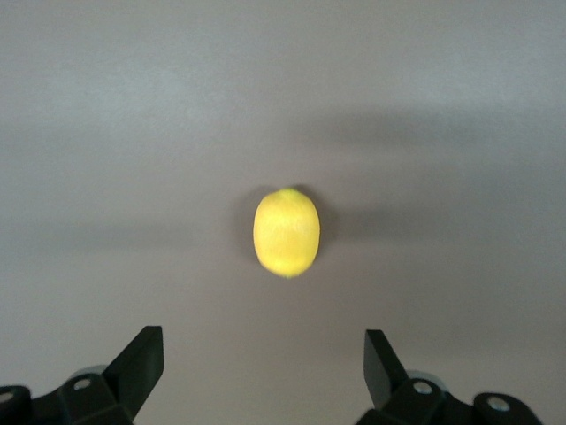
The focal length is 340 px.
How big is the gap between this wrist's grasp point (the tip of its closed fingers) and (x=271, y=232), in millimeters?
142

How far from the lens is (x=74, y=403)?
0.10 meters

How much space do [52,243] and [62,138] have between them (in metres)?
0.11

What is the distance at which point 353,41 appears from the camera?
0.31 meters

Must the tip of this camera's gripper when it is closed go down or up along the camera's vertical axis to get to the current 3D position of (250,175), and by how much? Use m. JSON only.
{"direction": "up", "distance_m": 0.102}

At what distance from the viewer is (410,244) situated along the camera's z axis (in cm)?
36.1

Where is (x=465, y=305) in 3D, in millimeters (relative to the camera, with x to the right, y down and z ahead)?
(202, 101, 382)

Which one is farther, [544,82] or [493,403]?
[544,82]

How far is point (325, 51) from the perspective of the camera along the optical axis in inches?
12.17

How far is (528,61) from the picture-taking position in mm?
314

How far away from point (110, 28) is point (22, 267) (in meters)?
0.26

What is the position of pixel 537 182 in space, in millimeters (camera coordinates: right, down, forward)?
(255, -34, 345)

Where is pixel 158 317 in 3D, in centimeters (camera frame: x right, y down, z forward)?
(-14.2, 11.3, 38.1)

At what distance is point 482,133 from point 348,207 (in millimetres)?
147

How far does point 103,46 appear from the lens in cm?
30.5

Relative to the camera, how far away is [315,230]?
12.01 inches

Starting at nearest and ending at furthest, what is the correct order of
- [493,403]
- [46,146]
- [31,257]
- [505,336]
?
1. [493,403]
2. [46,146]
3. [31,257]
4. [505,336]

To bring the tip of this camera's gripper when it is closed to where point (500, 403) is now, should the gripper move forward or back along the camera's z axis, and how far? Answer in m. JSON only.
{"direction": "back", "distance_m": 0.069}

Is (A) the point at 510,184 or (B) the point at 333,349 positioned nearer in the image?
(A) the point at 510,184

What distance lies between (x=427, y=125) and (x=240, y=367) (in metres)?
0.33

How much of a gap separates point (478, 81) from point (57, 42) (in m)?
0.39

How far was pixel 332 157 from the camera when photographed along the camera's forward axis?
336 mm

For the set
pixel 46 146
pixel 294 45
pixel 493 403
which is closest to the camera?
pixel 493 403

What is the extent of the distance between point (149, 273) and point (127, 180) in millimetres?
101

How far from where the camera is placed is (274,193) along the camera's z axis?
0.31m

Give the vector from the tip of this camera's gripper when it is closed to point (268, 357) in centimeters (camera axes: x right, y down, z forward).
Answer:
(-1.0, 10.1, 23.3)

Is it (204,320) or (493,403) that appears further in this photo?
(204,320)
